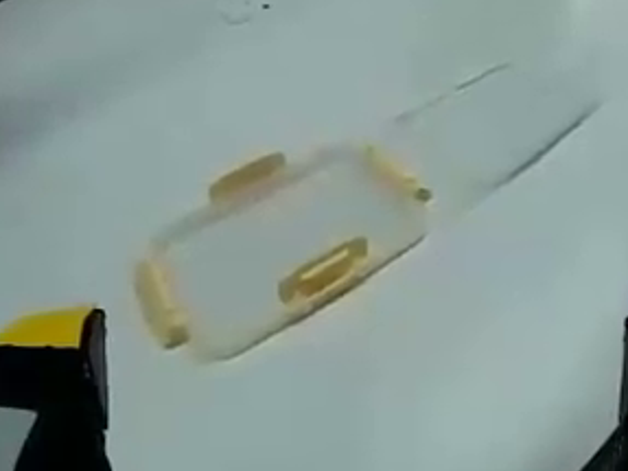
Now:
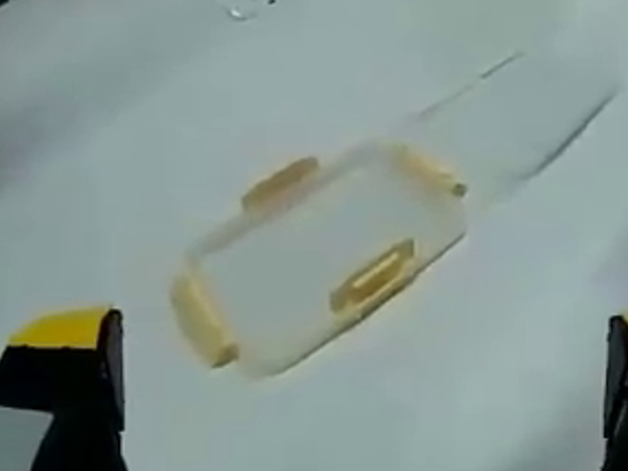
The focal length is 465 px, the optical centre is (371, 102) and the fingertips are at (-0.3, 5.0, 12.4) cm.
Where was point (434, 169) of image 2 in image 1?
[400, 173]
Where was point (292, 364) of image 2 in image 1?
[240, 351]
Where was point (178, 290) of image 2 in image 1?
[140, 274]
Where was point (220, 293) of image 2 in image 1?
[180, 279]
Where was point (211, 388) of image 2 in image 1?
[162, 370]
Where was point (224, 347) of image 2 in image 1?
[172, 328]
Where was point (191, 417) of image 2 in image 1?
[140, 395]
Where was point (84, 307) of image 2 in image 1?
[67, 306]
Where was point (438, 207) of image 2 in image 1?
[402, 209]
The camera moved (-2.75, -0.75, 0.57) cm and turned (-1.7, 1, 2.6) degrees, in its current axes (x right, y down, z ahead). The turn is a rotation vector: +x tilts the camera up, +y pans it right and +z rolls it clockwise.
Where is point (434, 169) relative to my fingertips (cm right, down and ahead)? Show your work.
Same point in image 1: (400, 173)
Lens distortion: small
Corrected for the turn = (400, 173) rotated by (1.7, -1, -2.6) degrees = (395, 158)
Parallax in x = 395 - 434 = -39 px
Pixels from centre = 395 - 371 = 24 px
Depth = (focal length * move right - pixels from centre * move ahead) / parallax = (465 * (-2.75) - 24 * 0.57) / (-39) = (-1278.75 - 13.68) / (-39) = -1292.43 / (-39) = 33.1 cm
Right of the camera ~ 4.6 cm
Down from the camera ~ 4.9 cm
Offset = (right, down, depth) - fingertips = (4.6, 4.9, 33.1) - (-0.3, 5.0, 12.4) = (4.9, -0.1, 20.7) cm
Would closing now pinch that exact spot? no
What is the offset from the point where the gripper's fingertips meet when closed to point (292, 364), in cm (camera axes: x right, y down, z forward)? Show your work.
Same point in image 1: (240, 351)
Lens distortion: too large to triangulate
Depth ~ 22.5 cm
Right of the camera ~ -4.4 cm
Down from the camera ~ 14.5 cm
Offset = (right, down, depth) - fingertips = (-4.4, 14.5, 22.5) - (-0.3, 5.0, 12.4) = (-4.1, 9.5, 10.1) cm
Would closing now pinch that exact spot? no
